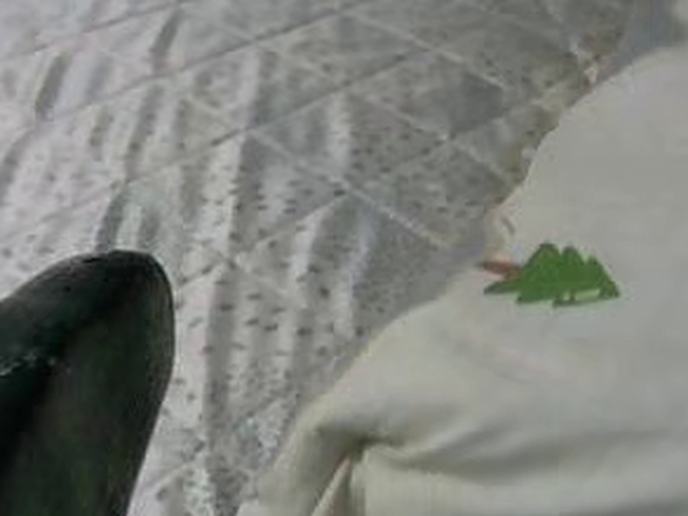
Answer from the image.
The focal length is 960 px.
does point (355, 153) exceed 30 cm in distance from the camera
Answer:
yes
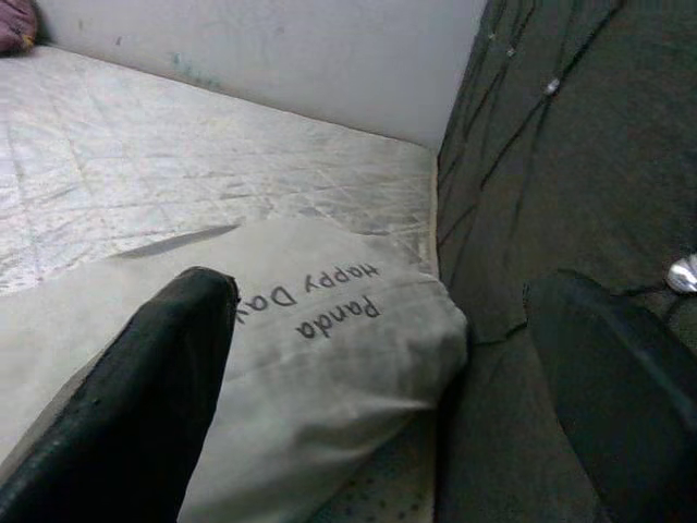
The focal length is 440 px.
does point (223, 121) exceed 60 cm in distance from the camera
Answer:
yes
